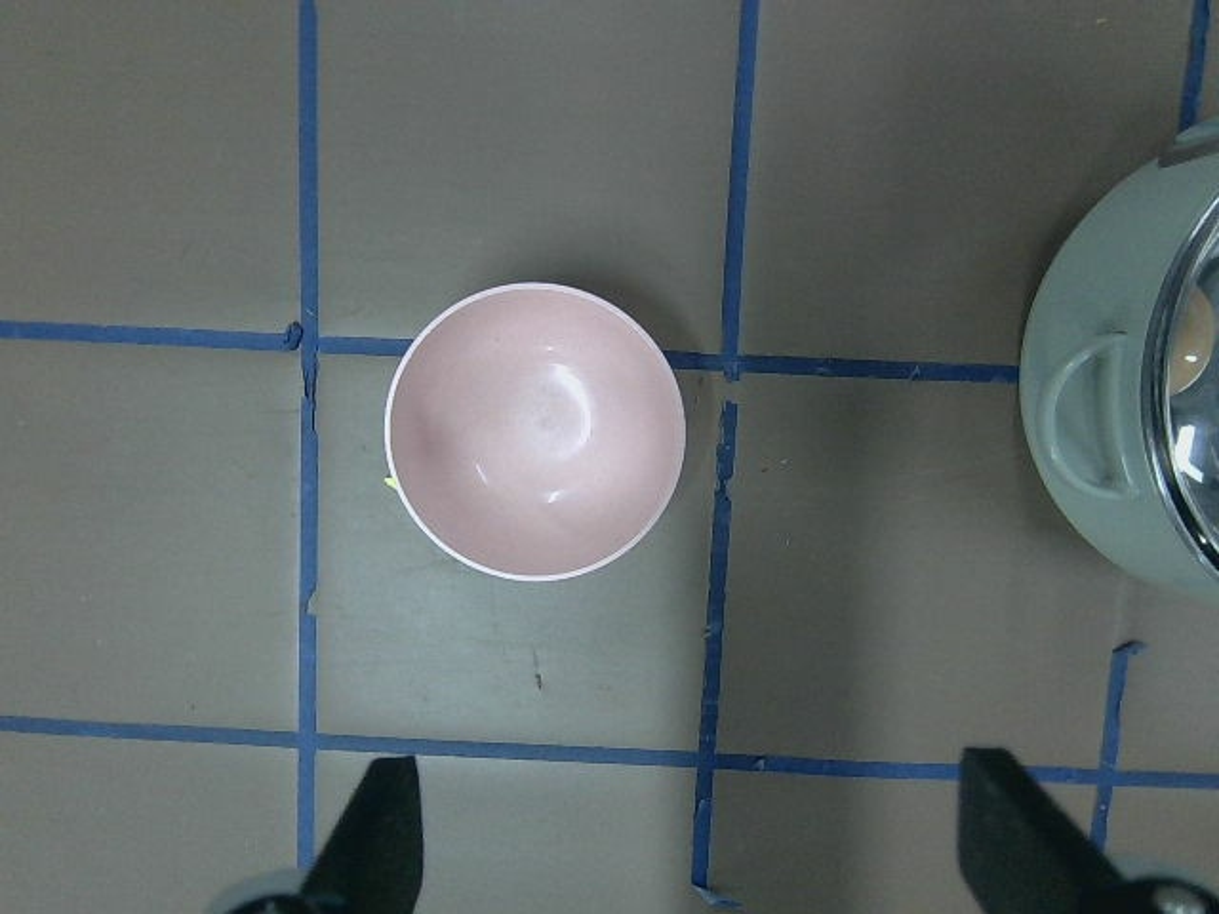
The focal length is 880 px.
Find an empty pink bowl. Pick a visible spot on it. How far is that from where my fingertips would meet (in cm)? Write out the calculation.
Where the fingertips would meet: pixel (683, 776), depth ≈ 16.0 cm
Empty pink bowl: pixel (538, 431), depth ≈ 49.9 cm
Ahead = object depth - fingertip depth = 49.9 - 16.0 = 33.9 cm
Right of the fingertips ≈ -5.7 cm
Down from the fingertips ≈ -7.2 cm
Distance = √(ahead² + right² + down²) = √(33.9² + (-5.7)² + (-7.2)²) = 35.1 cm
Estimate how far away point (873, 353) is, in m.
0.50
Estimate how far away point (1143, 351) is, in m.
0.37
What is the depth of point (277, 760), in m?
0.54
